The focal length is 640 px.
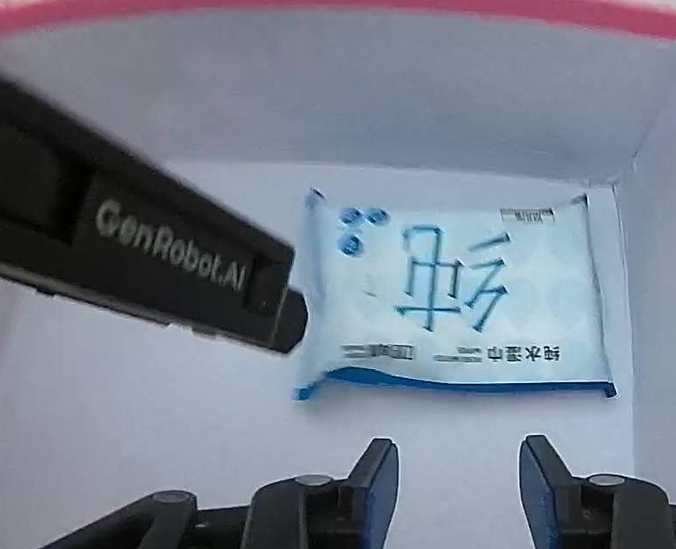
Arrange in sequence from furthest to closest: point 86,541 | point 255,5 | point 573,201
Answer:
point 573,201 > point 255,5 > point 86,541

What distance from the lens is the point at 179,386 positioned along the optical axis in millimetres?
265

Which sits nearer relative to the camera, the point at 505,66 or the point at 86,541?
the point at 86,541

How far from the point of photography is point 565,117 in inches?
10.25

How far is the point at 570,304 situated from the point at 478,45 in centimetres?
11.0

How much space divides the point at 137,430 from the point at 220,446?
3.8cm

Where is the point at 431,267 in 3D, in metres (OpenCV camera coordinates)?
(0.037, -0.003, 0.257)

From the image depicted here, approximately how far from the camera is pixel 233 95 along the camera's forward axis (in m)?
0.281

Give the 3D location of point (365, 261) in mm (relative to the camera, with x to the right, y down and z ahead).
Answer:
(11, -5, 261)

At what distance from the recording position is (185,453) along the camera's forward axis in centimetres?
25.2

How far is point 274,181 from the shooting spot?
0.307m

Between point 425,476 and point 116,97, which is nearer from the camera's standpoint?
point 425,476

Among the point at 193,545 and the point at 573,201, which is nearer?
the point at 193,545

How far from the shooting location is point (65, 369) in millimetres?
275

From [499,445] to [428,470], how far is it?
29mm

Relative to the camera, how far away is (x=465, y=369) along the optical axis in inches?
9.56

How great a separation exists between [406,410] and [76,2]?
216 mm

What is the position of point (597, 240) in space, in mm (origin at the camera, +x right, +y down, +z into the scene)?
(114, -16, 270)

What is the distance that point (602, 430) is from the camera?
236 millimetres

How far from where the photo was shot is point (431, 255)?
259 millimetres

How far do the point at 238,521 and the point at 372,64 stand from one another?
0.676 feet

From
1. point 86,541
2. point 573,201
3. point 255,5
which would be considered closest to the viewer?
point 86,541

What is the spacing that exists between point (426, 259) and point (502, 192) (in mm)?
58
